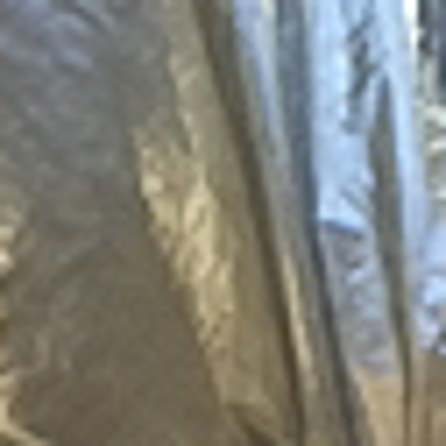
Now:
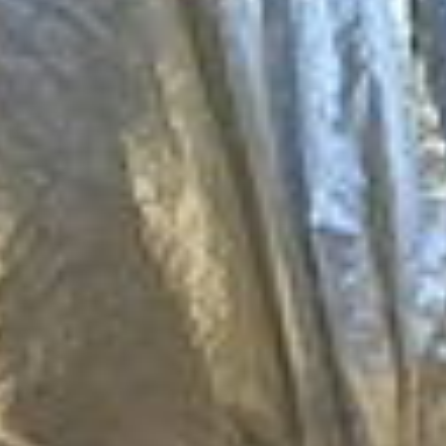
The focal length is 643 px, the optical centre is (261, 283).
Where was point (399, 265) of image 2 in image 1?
[406, 264]
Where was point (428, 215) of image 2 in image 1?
[435, 215]
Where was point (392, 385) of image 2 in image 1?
[398, 384]
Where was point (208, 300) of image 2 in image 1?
[215, 298]
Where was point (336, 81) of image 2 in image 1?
[345, 81]
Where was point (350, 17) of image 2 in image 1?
[361, 18]
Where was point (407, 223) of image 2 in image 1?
[414, 222]
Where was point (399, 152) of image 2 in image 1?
[408, 152]
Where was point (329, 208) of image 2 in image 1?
[336, 207]
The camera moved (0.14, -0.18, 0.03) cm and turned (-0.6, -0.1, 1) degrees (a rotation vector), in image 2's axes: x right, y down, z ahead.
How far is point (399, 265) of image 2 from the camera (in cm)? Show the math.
Match in image 1: (406, 264)
Lens distortion: small
Corrected for the turn = (406, 264) rotated by (0.6, 0.1, -1) degrees = (407, 255)
Disparity in y = 255 - 265 = -10 px
Pixels from centre = 255 - 283 = -28 px
Depth = (focal length × move down - pixels from centre × move ahead) / disparity = (643 × (-0.18) - (-28) × 0.03) / (-10) = (-115.74 - (-0.84)) / (-10) = -114.9 / (-10) = 11.5 cm
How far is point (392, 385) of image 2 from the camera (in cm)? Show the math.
Match in image 1: (398, 384)
Lens distortion: small
Corrected for the turn = (398, 384) rotated by (0.6, 0.1, -1) degrees = (401, 375)
Disparity in y = 375 - 385 = -10 px
Pixels from centre = 375 - 283 = 92 px
Depth = (focal length × move down - pixels from centre × move ahead) / disparity = (643 × (-0.18) - 92 × 0.03) / (-10) = (-115.74 - 2.76) / (-10) = -118.5 / (-10) = 11.8 cm
